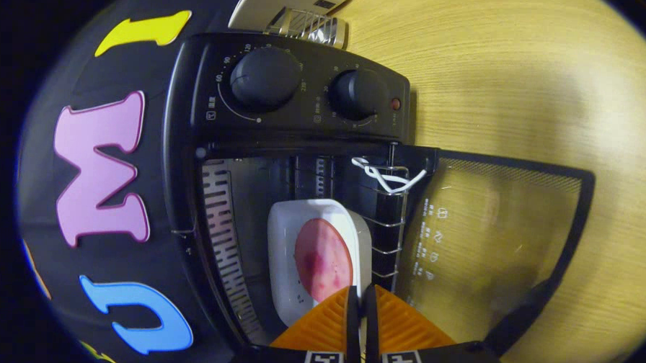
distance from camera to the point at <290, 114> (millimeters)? 123 millimeters
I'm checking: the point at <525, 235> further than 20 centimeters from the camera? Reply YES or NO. NO
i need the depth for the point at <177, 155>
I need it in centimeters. 9.8 centimeters
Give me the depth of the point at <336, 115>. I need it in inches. 5.5 inches
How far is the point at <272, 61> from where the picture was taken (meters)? 0.099 meters
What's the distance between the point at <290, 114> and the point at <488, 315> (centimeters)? 24.3 centimeters
